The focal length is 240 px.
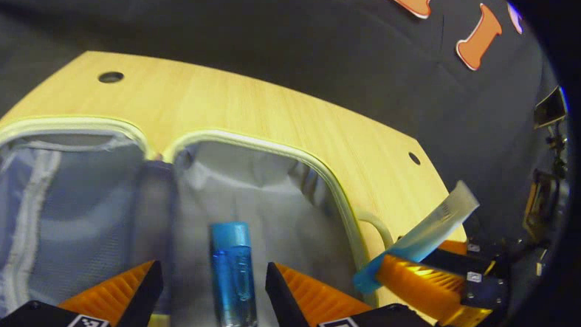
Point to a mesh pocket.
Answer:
(56, 221)

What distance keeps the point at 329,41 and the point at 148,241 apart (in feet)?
1.89

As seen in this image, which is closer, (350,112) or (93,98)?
(93,98)

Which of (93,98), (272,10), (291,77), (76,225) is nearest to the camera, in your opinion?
(76,225)

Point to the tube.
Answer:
[421,232]

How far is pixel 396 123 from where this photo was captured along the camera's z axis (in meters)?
0.79

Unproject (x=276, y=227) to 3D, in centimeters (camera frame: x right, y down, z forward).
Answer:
(-1.5, 9.5, 30.1)

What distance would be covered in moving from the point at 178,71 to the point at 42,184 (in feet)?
1.51

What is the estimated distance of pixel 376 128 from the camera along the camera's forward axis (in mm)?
743

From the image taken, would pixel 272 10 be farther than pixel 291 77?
No

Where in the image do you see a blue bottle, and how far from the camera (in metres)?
(233, 277), 0.210 metres

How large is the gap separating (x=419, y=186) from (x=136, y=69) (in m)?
0.82

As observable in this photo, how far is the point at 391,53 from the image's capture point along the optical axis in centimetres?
53.6

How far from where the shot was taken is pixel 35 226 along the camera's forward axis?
119 mm

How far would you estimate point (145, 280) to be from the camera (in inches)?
3.73

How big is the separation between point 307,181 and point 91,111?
1.283ft

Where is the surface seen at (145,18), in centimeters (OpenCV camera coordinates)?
(-29.1, -38.3, 36.4)

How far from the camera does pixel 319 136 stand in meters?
0.54

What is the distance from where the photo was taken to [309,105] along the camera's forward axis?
0.64 meters

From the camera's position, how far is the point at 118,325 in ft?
0.17

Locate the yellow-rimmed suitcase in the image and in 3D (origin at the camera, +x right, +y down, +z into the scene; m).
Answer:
(258, 146), at (-0.043, -0.026, 0.316)
